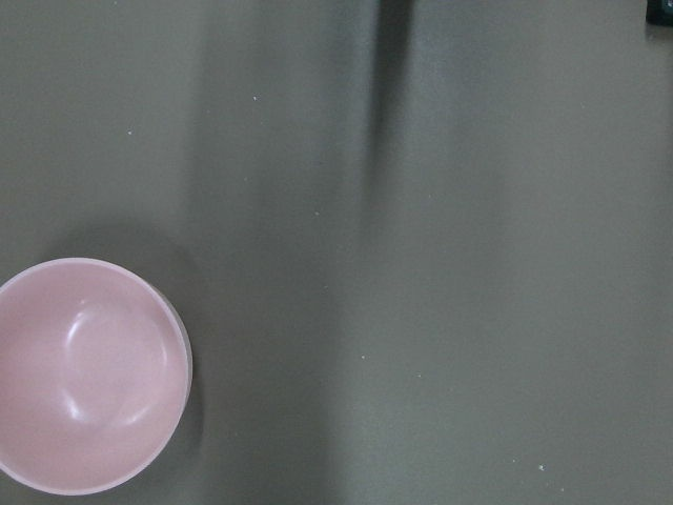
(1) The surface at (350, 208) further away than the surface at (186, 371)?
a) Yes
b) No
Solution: a
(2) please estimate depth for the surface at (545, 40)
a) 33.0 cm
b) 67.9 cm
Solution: a
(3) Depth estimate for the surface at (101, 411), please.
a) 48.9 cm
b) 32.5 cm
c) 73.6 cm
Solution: b
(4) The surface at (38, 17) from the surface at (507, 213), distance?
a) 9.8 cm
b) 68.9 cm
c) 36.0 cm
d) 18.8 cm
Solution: c
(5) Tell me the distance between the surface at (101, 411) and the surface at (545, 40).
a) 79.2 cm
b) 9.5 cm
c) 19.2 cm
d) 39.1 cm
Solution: d
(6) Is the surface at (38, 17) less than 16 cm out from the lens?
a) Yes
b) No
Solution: b
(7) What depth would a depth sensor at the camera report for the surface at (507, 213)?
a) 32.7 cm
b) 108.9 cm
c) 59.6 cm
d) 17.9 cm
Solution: a
